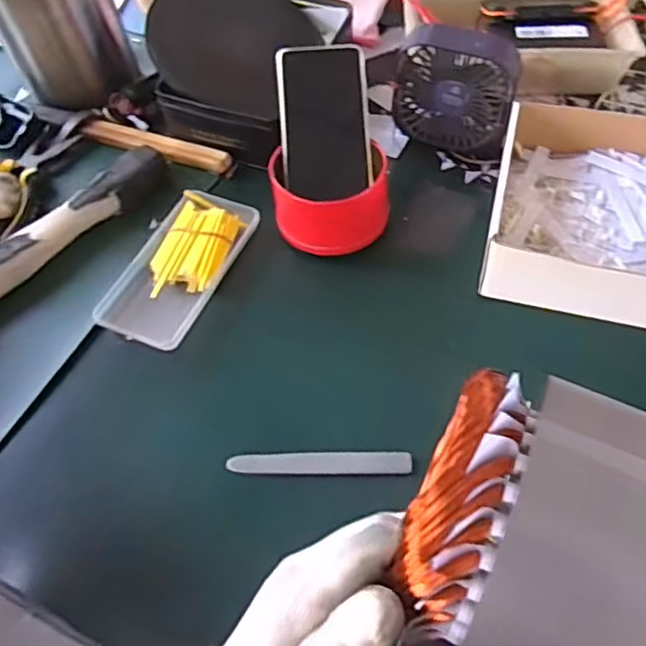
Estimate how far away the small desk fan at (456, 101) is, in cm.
61.6
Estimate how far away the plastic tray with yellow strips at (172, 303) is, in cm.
54.6
